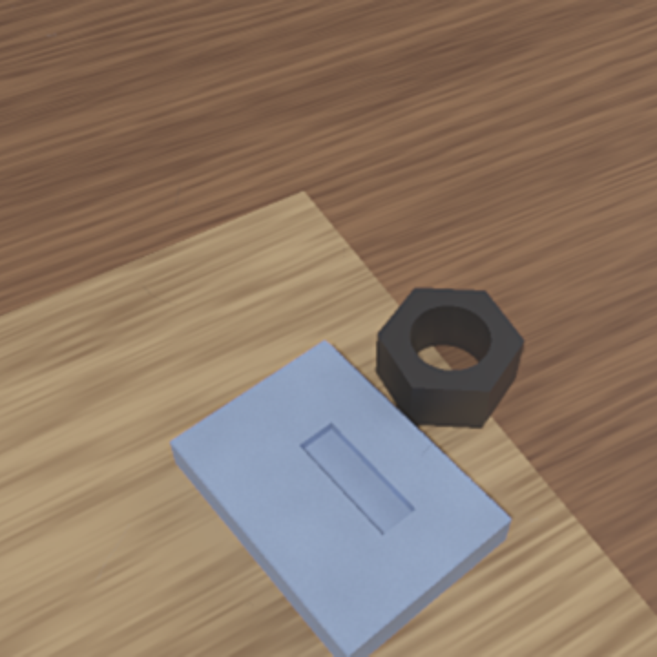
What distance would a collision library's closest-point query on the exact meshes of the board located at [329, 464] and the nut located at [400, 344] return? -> 4 mm
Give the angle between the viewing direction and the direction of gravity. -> 38°
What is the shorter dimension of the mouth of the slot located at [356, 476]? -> 12 mm
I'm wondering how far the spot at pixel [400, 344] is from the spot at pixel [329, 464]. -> 42 mm
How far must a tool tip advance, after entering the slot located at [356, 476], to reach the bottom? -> 4 mm
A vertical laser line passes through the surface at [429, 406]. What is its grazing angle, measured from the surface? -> 0°
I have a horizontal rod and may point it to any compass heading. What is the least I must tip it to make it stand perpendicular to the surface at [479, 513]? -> 90°
